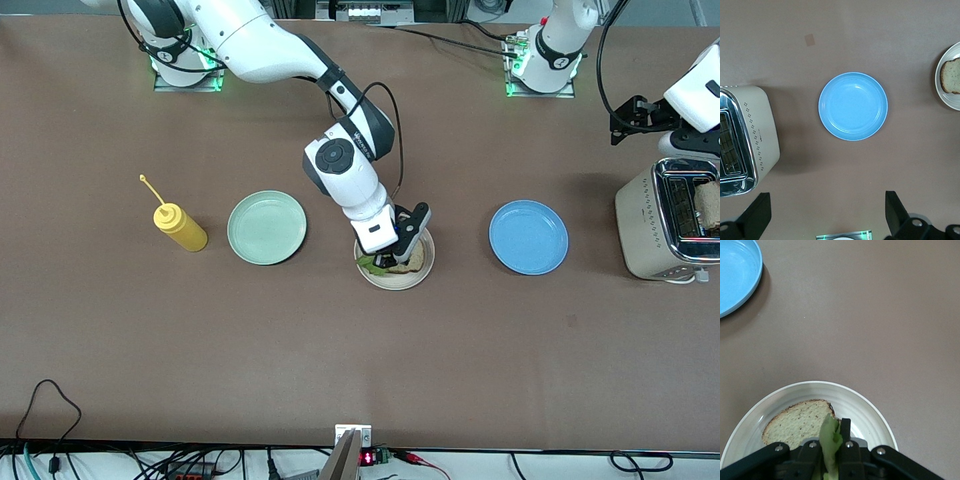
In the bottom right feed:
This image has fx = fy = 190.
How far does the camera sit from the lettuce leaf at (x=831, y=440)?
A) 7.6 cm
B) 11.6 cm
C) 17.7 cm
B
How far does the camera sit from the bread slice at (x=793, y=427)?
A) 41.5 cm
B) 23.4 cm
B
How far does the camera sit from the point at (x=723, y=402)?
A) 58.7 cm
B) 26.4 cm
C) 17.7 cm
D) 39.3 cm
B
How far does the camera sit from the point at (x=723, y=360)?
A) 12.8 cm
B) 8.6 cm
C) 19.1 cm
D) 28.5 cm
D
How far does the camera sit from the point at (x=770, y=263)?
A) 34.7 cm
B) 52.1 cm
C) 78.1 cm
A
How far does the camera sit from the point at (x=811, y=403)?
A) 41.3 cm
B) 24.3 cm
B
